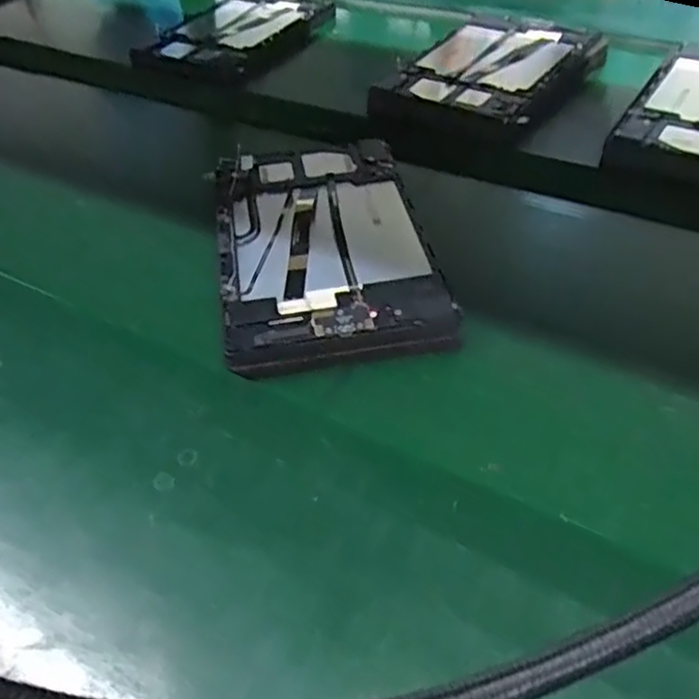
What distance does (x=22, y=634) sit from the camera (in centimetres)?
30.7

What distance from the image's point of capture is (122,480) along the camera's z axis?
1.192 feet

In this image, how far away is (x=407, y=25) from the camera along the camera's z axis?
0.88 meters

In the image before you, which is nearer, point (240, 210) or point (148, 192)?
point (240, 210)

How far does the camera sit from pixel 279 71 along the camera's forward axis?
77.8 centimetres

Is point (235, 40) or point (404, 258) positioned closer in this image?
point (404, 258)

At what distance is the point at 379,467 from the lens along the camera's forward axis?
1.220ft

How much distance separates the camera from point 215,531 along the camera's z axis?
34.0 centimetres

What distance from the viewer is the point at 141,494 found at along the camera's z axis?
35.5 centimetres

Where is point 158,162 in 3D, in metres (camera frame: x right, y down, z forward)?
(-0.483, -0.474, 1.642)

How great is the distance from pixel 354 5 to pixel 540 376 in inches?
26.13

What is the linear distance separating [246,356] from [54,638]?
0.18 m

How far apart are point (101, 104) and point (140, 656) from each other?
56.86 inches

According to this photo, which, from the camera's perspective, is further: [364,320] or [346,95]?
[346,95]

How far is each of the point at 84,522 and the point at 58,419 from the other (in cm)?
7.8

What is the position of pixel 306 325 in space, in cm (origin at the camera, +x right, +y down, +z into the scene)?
(-2.7, -1.5, 41.6)

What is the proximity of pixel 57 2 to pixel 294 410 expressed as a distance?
1.45 m

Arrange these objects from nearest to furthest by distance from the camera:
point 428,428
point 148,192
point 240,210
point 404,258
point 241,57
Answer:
point 428,428, point 404,258, point 240,210, point 241,57, point 148,192

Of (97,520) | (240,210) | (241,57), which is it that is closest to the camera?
(97,520)

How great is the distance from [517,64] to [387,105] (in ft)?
0.46

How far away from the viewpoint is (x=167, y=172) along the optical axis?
1.61 meters

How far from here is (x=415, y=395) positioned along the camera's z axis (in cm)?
42.0

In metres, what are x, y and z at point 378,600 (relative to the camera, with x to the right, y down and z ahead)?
(0.014, 0.119, 0.312)
